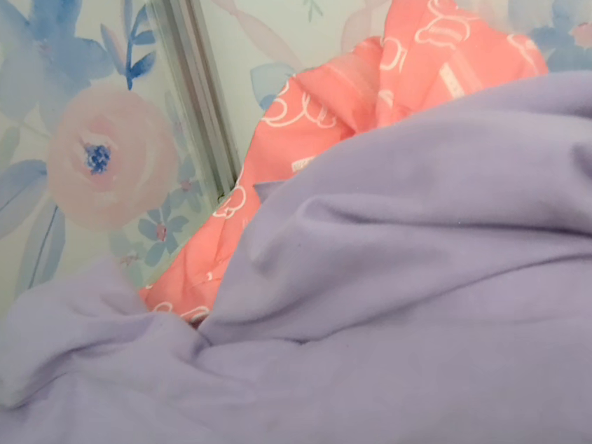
[request] How far is the point at (581, 162) from me, looking through this camera?
1: 132 mm 2: 76 mm
[reply] 1: 132 mm
[request] How far is the point at (352, 249) away from the point at (188, 181)?
1: 212 mm 2: 422 mm
[reply] 2: 422 mm
[request] At what distance from the camera does the point at (418, 232) appear?
1: 239 mm 2: 160 mm
[reply] 2: 160 mm
